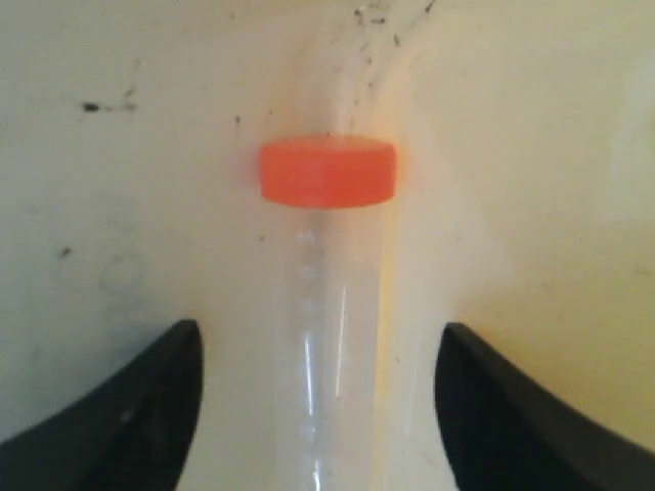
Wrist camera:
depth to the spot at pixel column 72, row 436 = 0.071 m
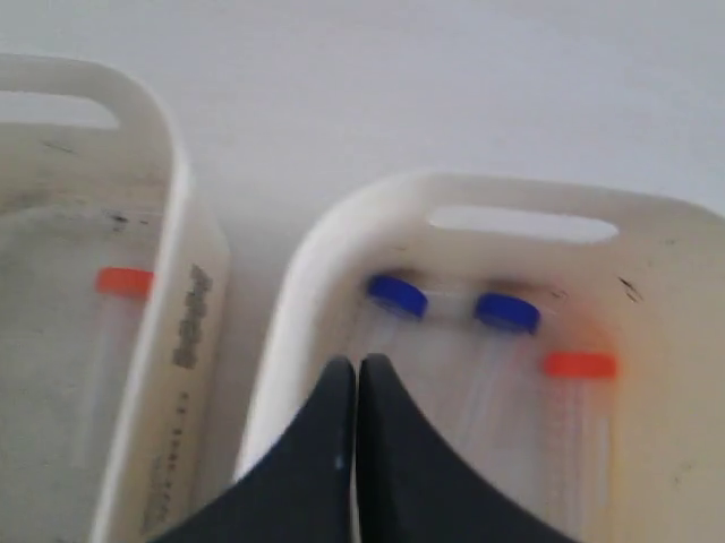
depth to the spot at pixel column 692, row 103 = 0.369 m
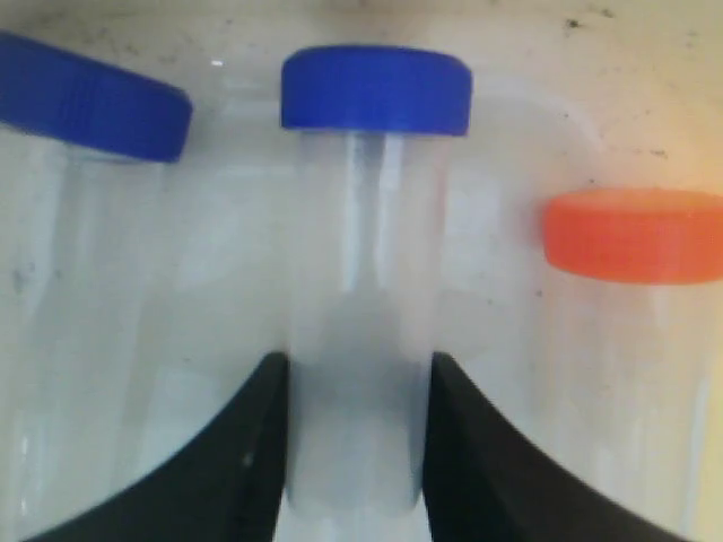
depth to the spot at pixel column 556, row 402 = 0.127 m
